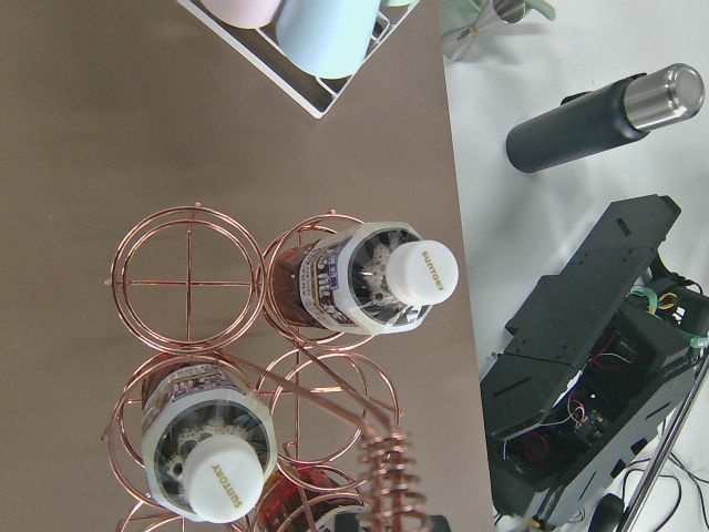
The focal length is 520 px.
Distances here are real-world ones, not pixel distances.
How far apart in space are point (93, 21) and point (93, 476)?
0.381 m

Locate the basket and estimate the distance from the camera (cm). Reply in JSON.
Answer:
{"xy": [189, 266], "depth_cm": 45.6}

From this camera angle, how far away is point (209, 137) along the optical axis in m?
0.470

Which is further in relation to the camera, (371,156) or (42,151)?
(371,156)

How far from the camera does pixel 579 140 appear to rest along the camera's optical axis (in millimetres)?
612

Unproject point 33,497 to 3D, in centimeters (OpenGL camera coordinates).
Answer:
(-25.5, -18.1, -40.6)

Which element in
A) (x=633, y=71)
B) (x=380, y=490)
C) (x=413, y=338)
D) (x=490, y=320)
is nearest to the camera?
(x=380, y=490)

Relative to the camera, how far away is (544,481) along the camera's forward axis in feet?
1.714

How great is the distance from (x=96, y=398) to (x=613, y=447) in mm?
519

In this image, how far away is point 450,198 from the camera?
563mm

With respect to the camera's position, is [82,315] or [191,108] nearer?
[82,315]

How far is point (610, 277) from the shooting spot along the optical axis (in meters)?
0.622

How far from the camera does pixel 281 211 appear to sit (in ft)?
1.616

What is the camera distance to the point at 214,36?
0.475 meters

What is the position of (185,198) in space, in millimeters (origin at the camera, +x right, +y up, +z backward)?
(-151, 62, -459)

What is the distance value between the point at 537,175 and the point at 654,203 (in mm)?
153

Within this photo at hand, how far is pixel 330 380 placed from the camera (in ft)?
1.654

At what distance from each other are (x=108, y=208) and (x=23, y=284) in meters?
0.088
